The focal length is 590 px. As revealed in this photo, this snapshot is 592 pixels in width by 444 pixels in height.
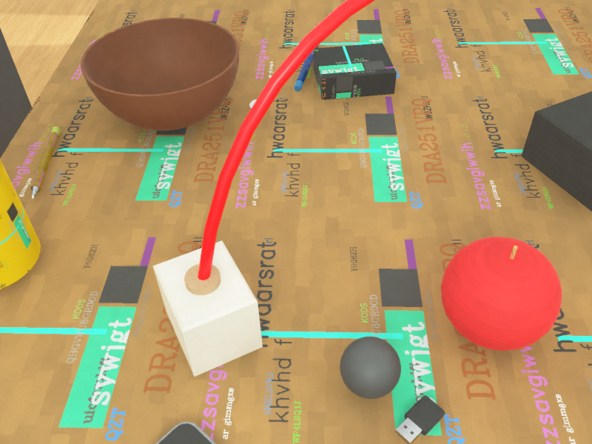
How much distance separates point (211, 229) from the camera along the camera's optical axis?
1.195ft

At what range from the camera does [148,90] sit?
0.655 meters

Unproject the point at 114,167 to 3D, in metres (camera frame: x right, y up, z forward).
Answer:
(-0.177, 0.053, 0.571)

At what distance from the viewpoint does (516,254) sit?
382mm

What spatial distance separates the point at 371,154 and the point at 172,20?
0.270 meters

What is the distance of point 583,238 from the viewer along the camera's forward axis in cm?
49.0

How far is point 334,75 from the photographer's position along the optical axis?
631 millimetres

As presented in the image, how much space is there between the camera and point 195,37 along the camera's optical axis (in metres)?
0.651

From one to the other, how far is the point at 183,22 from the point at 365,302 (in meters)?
0.386

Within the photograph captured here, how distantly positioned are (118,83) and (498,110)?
1.340ft

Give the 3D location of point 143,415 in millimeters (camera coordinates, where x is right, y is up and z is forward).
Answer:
(-100, -127, 386)

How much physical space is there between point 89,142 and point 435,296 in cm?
37.8

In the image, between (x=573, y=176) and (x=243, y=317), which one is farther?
(x=573, y=176)

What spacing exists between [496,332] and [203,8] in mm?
630

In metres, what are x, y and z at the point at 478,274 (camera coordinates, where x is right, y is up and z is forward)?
(0.118, -0.034, 0.379)

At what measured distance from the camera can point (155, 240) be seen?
0.500m

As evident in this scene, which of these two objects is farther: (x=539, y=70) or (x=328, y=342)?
(x=539, y=70)

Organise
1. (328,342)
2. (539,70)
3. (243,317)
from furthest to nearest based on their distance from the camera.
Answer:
(539,70)
(328,342)
(243,317)

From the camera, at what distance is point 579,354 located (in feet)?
1.349

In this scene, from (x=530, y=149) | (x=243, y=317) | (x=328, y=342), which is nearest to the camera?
(x=243, y=317)

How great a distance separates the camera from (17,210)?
447mm

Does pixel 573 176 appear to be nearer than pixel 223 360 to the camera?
No

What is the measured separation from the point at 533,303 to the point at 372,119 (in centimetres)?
30.4
